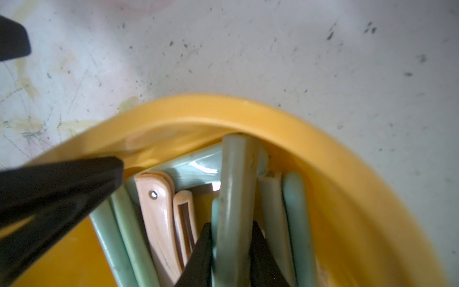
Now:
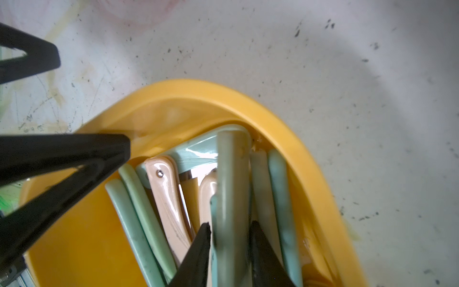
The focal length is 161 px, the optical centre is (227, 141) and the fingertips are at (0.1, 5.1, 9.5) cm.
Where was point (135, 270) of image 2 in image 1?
out of view
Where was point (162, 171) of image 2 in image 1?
[156, 192]
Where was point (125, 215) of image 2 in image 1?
[111, 239]
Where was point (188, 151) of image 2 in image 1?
[193, 166]
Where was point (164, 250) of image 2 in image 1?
[151, 282]
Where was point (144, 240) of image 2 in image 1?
[129, 270]
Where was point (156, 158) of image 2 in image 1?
[151, 176]
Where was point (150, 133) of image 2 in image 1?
[144, 149]
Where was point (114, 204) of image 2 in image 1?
[95, 228]
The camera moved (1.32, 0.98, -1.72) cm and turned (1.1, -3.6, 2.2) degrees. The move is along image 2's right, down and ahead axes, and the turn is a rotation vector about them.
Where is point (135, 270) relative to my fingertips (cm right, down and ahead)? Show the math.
Same point in image 1: out of view, so can't triangulate
Depth ≈ 12.0 cm
Right of the camera ≈ -6.8 cm
Down from the camera ≈ 9.0 cm
From the fingertips = (right, down, depth) − fingertips = (-6.8, 9.0, 12.0) − (0.1, 5.1, 9.5) = (-6.9, 3.9, 2.5) cm
If I closed now, would that point be between the fingertips? no
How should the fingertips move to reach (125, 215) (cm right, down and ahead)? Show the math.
Same point in image 1: (111, 239)
Lens distortion: small
Corrected for the turn = (111, 239) rotated by (-1.1, 3.6, -2.2) degrees = (128, 243)
Parallax in y = 243 − 215 = 28 px
Pixels from centre = 243 − 141 = 102 px
Depth = (focal length × move down − pixels from centre × move ahead) ÷ parallax = (161 × 0.98 − 102 × (-1.72)) ÷ 28 = (157.78 − (-175.44)) ÷ 28 = 333.22 ÷ 28 = 11.9 cm
Right of the camera ≈ -7.5 cm
Down from the camera ≈ 5.1 cm
From the fingertips = (right, down, depth) − fingertips = (-7.5, 5.1, 11.9) − (0.1, 5.1, 9.5) = (-7.6, 0.0, 2.4) cm
If I closed now, would that point be between the fingertips? no
